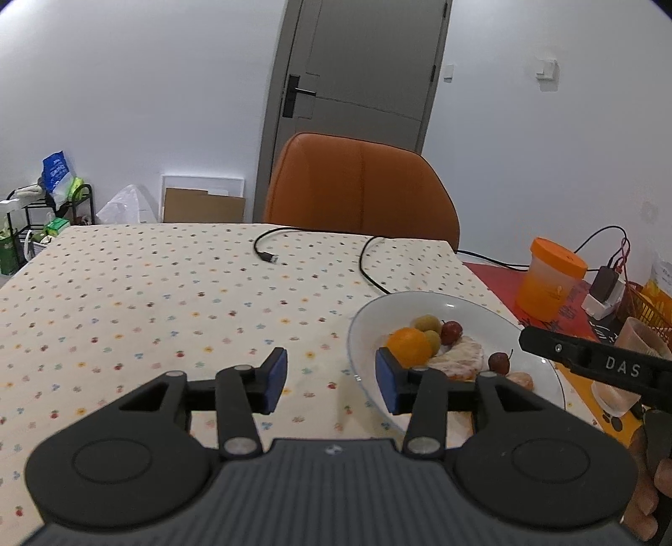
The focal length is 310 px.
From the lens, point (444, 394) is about 3 inches away.
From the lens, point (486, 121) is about 43 inches away.
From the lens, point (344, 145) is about 25 inches away.
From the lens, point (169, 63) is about 45 inches away.
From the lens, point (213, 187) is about 60 inches away.
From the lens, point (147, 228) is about 17 inches away.
